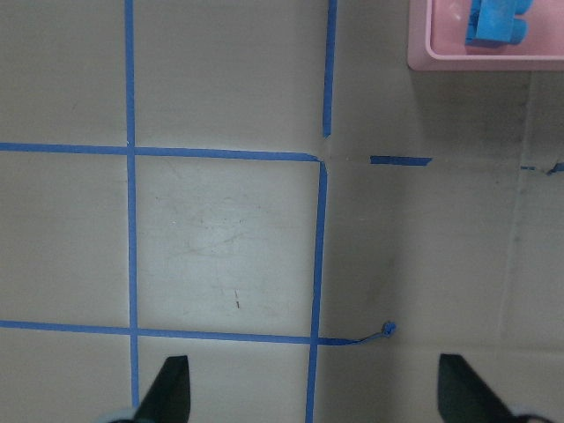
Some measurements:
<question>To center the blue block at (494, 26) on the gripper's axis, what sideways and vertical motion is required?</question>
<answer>Right 21.2 cm; up 22.5 cm.</answer>
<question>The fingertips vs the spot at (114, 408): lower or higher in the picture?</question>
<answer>Higher.</answer>
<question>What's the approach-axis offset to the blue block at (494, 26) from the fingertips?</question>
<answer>30.7 cm.</answer>
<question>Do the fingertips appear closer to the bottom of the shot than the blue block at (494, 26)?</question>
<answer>Yes.</answer>
